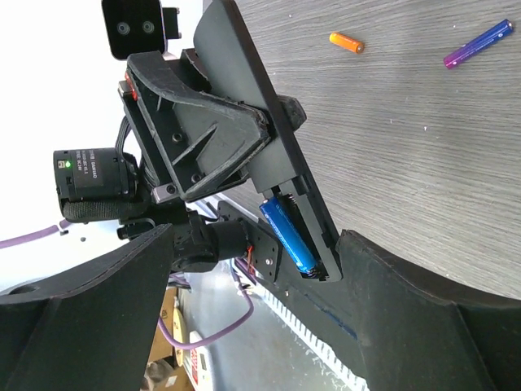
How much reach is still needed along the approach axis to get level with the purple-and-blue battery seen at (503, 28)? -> 13.7cm
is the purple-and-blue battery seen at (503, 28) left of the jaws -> no
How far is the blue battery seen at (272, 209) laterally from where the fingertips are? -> right: 0.8cm
